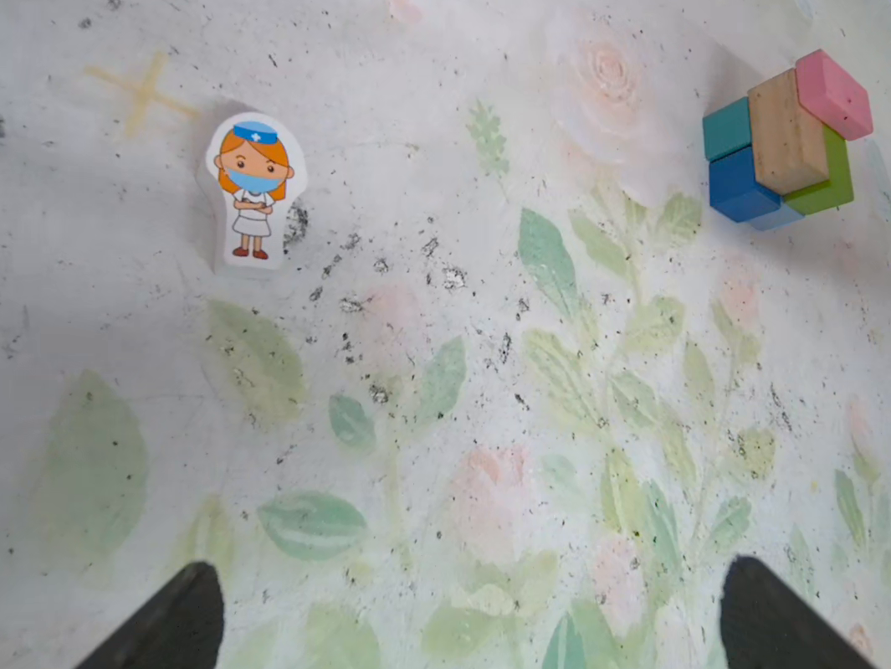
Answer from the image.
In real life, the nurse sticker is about 4.9 cm long.
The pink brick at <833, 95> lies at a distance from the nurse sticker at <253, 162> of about 31.5 cm.
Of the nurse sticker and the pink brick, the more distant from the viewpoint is the pink brick.
